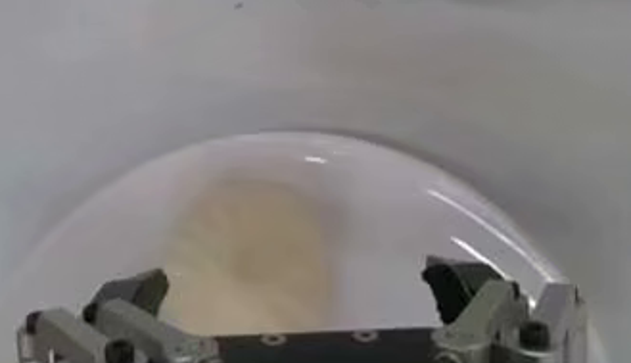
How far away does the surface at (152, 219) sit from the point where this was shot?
approx. 30.7 centimetres
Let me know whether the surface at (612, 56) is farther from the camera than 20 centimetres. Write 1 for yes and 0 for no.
1
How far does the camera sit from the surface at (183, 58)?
approx. 32.8 centimetres
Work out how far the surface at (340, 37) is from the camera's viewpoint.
approx. 33.6 centimetres
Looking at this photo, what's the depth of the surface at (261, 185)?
approx. 31.2 centimetres
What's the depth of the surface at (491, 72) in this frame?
approx. 34.1 centimetres
